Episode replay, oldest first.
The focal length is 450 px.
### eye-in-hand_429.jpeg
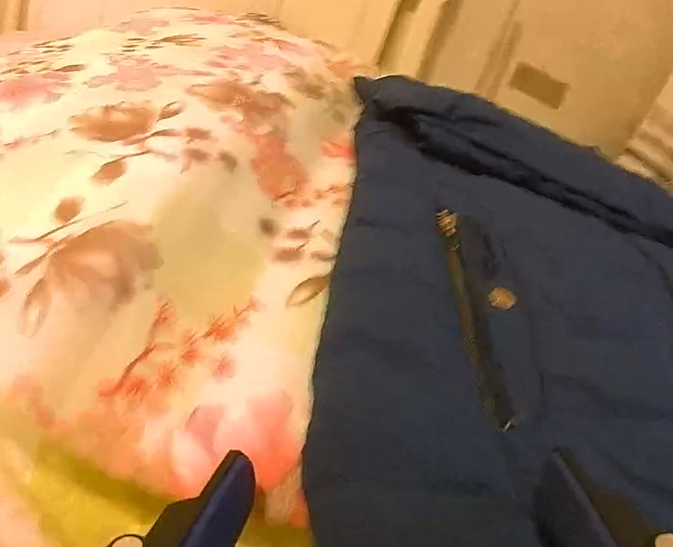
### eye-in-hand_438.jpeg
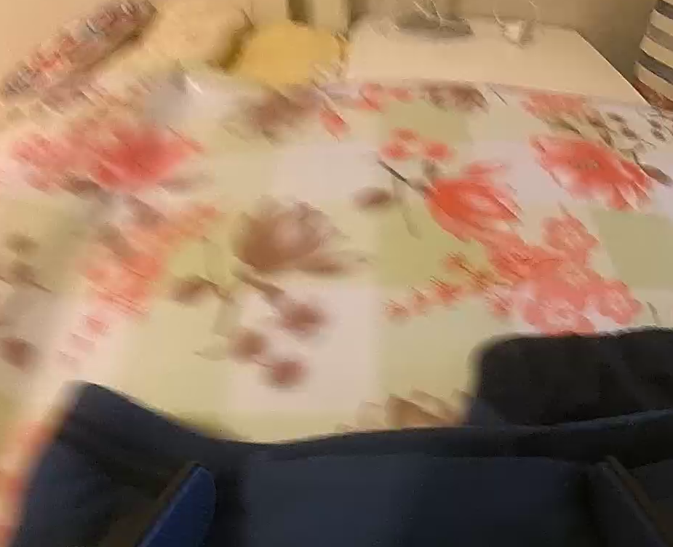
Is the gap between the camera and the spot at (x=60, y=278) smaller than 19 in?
yes
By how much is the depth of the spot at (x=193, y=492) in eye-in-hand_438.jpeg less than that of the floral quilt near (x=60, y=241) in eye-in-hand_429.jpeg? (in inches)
3.0 in
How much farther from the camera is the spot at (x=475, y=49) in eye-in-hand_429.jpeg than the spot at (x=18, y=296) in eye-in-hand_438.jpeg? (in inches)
38.6 in
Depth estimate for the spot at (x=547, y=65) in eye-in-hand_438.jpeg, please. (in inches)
approximately 27.2 in
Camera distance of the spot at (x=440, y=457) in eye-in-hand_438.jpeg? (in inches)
approximately 3.9 in
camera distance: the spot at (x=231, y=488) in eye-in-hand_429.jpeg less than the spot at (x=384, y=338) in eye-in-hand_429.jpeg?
yes
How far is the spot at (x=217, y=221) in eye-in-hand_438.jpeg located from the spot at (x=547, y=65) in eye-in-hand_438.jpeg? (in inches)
approximately 28.6 in
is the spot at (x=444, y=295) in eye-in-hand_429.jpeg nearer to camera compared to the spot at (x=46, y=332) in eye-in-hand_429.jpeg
no
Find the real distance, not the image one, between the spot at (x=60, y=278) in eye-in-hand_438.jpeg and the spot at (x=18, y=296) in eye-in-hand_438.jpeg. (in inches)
approximately 1.1 in
